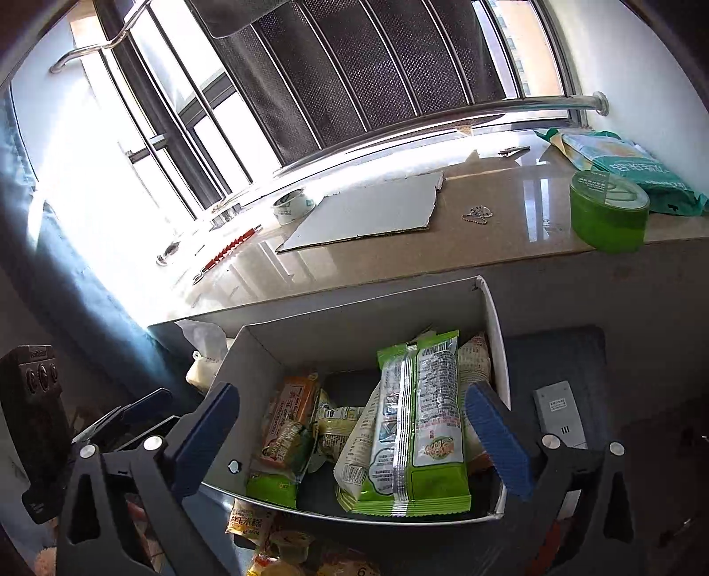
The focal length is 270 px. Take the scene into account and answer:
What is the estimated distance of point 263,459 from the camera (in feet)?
0.939

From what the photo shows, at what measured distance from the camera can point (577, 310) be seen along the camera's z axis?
0.780 ft

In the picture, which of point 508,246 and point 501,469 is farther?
point 508,246

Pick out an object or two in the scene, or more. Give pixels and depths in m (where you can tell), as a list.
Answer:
- long green-and-white packet [419, 425]: 0.172 m
- white remote [558, 412]: 0.194 m
- white cardboard box [257, 349]: 0.341 m
- green pouch [633, 168]

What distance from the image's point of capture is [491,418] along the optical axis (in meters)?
0.081

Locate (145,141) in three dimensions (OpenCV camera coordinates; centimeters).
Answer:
(-62.3, -50.7, 53.9)

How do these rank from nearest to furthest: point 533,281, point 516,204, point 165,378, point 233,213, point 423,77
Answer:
point 533,281 → point 516,204 → point 423,77 → point 165,378 → point 233,213

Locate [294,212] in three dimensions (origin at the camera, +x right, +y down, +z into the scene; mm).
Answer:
(-117, -201, 553)

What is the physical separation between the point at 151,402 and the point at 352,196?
0.487 meters

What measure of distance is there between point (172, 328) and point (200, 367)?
196 millimetres

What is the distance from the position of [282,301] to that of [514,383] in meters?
0.302

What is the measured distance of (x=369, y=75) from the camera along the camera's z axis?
445 mm

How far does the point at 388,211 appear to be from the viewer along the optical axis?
15.47 inches

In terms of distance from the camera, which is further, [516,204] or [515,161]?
[515,161]

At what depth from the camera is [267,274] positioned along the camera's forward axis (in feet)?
1.382

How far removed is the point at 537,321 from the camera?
26.8 centimetres

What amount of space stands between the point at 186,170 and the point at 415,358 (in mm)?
984

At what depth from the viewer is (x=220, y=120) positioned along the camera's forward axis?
0.575 meters
